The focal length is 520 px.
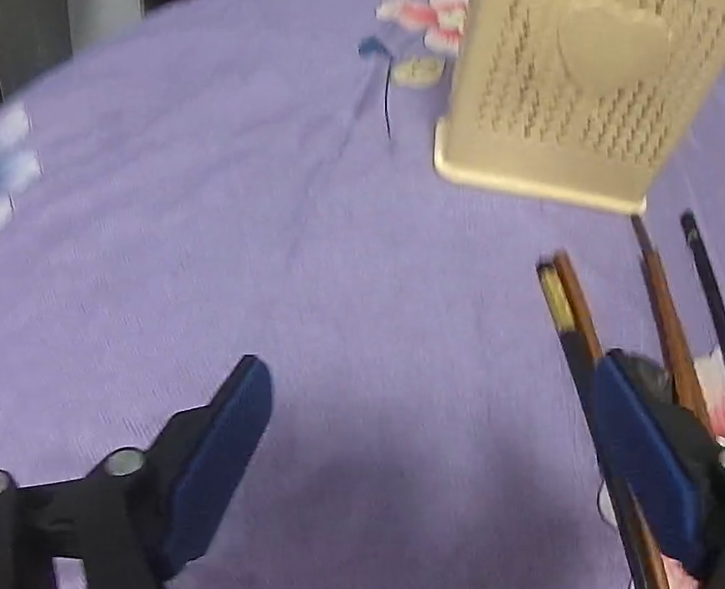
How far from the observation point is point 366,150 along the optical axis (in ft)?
0.93

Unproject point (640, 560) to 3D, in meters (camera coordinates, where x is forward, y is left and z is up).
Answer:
(0.152, -0.097, -0.104)

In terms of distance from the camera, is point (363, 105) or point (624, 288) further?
point (363, 105)

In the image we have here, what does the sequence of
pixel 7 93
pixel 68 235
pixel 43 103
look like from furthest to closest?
pixel 7 93
pixel 43 103
pixel 68 235

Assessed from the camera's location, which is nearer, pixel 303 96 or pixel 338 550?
pixel 338 550

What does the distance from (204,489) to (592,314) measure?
7.81 inches

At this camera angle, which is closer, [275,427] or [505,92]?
[275,427]

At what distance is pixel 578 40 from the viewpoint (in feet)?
0.65

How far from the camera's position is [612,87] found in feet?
0.70

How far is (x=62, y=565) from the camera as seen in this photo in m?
0.14

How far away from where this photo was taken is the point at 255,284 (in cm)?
21.9

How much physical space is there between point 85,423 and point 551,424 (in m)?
0.18

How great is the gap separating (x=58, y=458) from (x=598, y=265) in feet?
0.86

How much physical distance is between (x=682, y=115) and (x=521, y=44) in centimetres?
9.7

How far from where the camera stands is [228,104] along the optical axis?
11.73 inches

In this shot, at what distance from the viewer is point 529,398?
19.6 cm

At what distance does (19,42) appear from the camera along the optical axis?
63.9 cm

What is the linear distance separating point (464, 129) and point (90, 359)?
8.23 inches

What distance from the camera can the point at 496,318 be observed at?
221 mm

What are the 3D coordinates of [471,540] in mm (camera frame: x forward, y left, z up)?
(159, -34, -86)

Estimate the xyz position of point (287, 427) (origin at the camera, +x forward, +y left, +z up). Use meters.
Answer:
(0.180, 0.028, -0.048)

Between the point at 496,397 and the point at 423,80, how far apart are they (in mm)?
238

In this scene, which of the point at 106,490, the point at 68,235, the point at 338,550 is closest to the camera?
the point at 106,490
